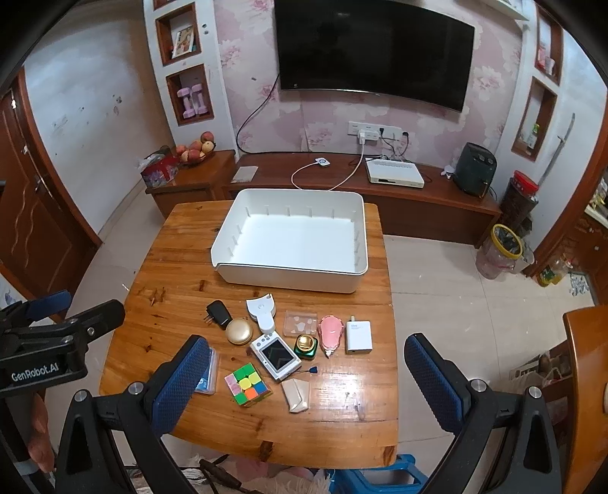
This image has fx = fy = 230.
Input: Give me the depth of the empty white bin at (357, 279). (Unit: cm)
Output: The depth is 41.9 cm.
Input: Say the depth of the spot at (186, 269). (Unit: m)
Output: Roughly 0.519 m.
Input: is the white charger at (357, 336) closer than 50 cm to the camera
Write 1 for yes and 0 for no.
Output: 1
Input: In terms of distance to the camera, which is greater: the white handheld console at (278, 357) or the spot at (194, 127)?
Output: The spot at (194, 127) is further.
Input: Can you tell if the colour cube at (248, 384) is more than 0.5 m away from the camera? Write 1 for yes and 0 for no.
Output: 0
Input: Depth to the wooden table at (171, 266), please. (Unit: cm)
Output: The wooden table at (171, 266) sits about 52.6 cm away.
